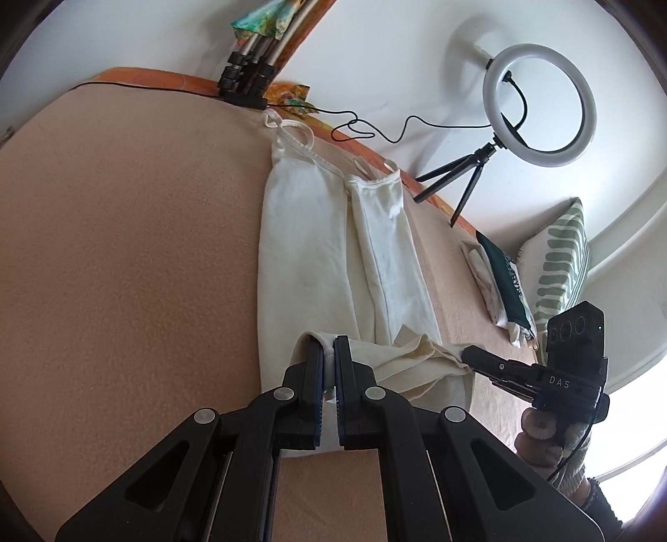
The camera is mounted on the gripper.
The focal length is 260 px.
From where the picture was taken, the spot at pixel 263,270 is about 18.3 cm away.
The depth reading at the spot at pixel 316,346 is 10.9 cm.
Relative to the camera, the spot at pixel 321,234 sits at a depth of 24.0 cm.
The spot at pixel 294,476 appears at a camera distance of 12.2 cm.
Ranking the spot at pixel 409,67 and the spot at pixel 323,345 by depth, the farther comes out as the spot at pixel 409,67.
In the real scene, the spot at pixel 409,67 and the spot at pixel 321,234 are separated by 38.2 cm, point to point.
